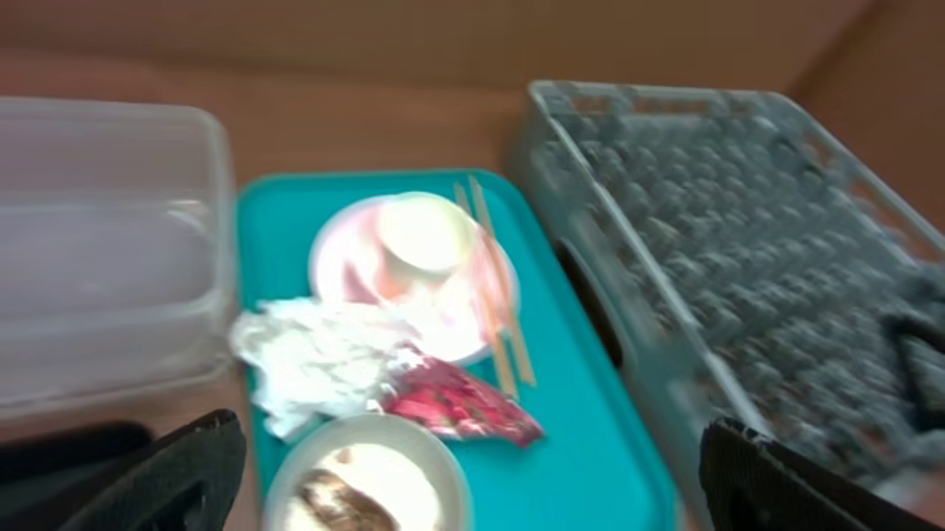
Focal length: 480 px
1. Along the horizontal axis, is the round pale pink plate @ <448, 337> to the left of the gripper?
A. Yes B. No
A
2. are my fingertips left of the teal tray @ <585, 481>?
A. Yes B. No
A
3. In the camera image, is the round pale pink plate @ <448, 337> up or down from the teal tray @ <585, 481>?
A. down B. up
B
